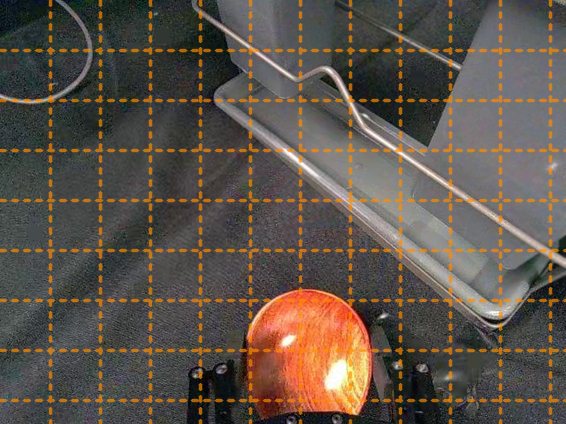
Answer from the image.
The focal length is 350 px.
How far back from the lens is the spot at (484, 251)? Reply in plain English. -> The camera sees the spot at (484, 251) at a depth of 163 millimetres.
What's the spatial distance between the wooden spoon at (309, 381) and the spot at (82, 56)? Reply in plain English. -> Measured point to point, the wooden spoon at (309, 381) and the spot at (82, 56) are 325 millimetres apart.
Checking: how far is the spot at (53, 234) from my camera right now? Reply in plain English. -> The distance between the lens and the spot at (53, 234) is 233 millimetres.
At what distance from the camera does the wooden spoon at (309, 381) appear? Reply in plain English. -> The picture puts the wooden spoon at (309, 381) at a depth of 162 millimetres.
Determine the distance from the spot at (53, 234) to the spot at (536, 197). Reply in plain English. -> Measured in 3D, the distance from the spot at (53, 234) to the spot at (536, 197) is 270 millimetres.
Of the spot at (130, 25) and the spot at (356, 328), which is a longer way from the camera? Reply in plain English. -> Of the two, the spot at (130, 25) and the spot at (356, 328), the farther is the spot at (130, 25).
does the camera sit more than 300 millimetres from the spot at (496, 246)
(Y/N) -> N.
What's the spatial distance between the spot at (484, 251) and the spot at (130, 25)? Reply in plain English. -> The segment joining the spot at (484, 251) and the spot at (130, 25) has a length of 356 millimetres.
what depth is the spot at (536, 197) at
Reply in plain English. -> The spot at (536, 197) lies at roughly 125 millimetres from the camera.
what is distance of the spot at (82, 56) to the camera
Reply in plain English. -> The distance from the camera to the spot at (82, 56) is 308 millimetres.
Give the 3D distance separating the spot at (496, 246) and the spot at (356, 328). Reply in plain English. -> Going straight from the spot at (496, 246) to the spot at (356, 328) covers 72 millimetres.
